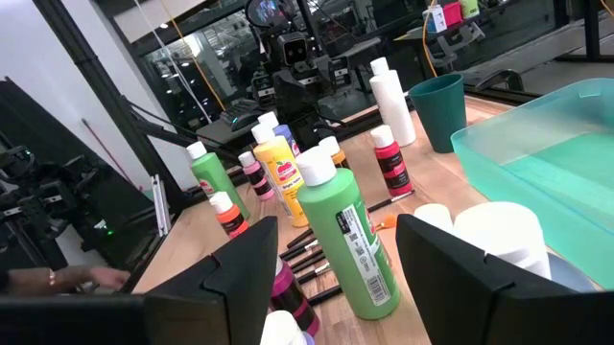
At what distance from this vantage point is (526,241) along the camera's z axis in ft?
0.30

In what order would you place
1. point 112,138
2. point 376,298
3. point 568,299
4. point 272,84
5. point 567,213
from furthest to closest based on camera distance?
point 112,138
point 272,84
point 376,298
point 567,213
point 568,299

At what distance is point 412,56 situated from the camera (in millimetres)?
3046

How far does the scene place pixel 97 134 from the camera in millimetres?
1876

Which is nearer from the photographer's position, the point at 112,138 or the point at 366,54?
the point at 366,54

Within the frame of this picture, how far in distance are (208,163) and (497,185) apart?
16.57 inches

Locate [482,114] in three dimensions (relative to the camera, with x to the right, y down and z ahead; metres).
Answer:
(0.309, -0.107, 0.567)

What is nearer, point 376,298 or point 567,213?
point 567,213

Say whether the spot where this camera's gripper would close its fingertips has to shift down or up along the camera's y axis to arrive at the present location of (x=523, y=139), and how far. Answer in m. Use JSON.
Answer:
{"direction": "up", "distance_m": 0.061}

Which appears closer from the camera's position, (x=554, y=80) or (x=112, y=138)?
(x=112, y=138)

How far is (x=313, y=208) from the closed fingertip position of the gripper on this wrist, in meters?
0.13

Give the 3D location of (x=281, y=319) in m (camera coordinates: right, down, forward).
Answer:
(-0.020, 0.090, 0.189)

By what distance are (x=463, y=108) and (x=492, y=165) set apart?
194 mm

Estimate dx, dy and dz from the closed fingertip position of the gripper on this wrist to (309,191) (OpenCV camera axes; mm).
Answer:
(-14, -4, 130)

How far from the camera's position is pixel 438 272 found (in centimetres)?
7.8

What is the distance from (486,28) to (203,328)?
4.20 m

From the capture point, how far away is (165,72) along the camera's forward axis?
2.84 meters

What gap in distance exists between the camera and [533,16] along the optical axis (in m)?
3.52

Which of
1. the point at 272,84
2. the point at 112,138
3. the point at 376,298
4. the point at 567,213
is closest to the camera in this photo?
the point at 567,213

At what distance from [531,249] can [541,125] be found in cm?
38.3

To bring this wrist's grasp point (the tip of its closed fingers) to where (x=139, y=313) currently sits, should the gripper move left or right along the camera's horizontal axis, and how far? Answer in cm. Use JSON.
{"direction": "left", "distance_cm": 3.0}

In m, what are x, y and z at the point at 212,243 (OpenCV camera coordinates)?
(-0.178, 0.126, 0.547)

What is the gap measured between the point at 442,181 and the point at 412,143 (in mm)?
166

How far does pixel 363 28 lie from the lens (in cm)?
300.7

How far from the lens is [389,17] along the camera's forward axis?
3.04m

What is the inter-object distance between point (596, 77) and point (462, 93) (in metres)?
2.82

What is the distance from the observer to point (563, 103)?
380mm
